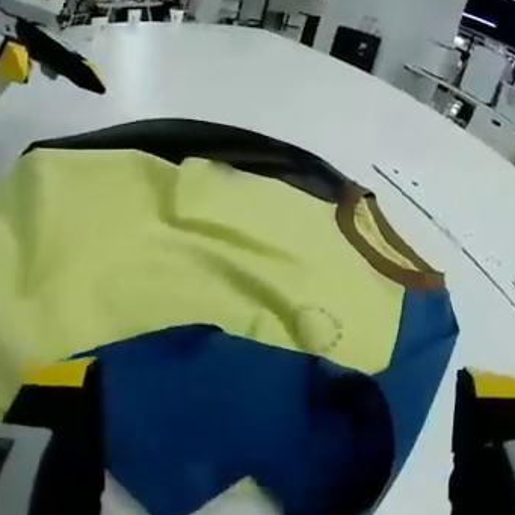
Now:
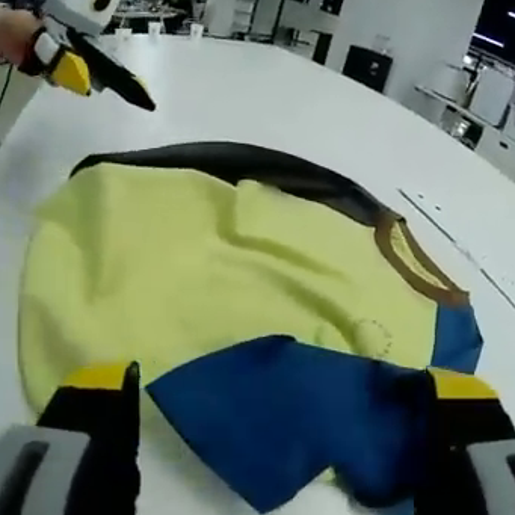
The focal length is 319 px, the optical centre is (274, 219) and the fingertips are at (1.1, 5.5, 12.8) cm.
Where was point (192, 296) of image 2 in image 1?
[122, 284]
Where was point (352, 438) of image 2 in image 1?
[279, 446]
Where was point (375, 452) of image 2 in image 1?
[305, 463]
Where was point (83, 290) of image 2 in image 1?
[16, 283]
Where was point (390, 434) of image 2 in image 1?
[325, 443]
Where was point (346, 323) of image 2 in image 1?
[286, 311]
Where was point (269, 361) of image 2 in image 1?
[187, 354]
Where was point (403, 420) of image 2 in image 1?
[343, 428]
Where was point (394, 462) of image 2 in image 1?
[328, 475]
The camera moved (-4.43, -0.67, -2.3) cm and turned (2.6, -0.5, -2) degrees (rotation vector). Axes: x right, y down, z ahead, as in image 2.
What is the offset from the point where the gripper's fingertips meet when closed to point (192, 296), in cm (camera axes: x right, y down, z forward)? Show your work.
Same point in image 1: (122, 284)
Lens distortion: too large to triangulate
Depth: about 21.6 cm
Right of the camera: about -5.8 cm
Down from the camera: about 5.5 cm
From the fingertips = (right, down, depth) - fingertips = (-5.8, 5.5, 21.6) - (1.1, 5.5, 12.8) = (-6.9, 0.0, 8.8) cm
Is that point where the fingertips would close? no
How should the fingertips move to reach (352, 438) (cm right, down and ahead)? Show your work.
Same point in image 1: (279, 446)
Lens distortion: too large to triangulate
Depth: about 14.3 cm
Right of the camera: about 4.4 cm
Down from the camera: about 12.2 cm
From the fingertips = (right, down, depth) - fingertips = (4.4, 12.2, 14.3) - (1.1, 5.5, 12.8) = (3.3, 6.7, 1.5) cm
Is that point where the fingertips would close? no
